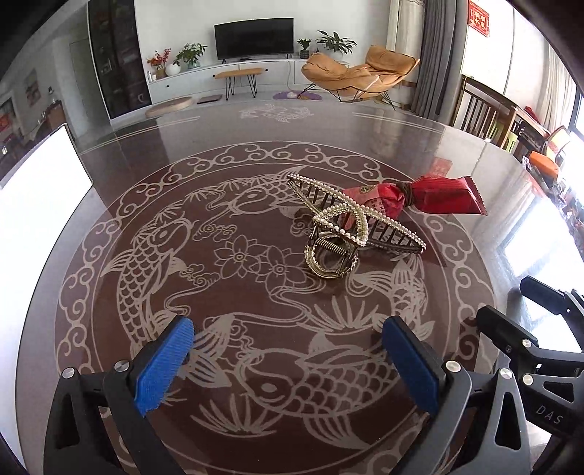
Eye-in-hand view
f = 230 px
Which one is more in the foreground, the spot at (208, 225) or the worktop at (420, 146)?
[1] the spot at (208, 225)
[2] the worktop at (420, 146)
1

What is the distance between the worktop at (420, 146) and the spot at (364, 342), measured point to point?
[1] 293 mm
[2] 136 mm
1

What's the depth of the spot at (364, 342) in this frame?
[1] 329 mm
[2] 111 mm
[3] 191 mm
2

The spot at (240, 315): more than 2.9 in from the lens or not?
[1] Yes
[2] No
1

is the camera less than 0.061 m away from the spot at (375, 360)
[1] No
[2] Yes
1

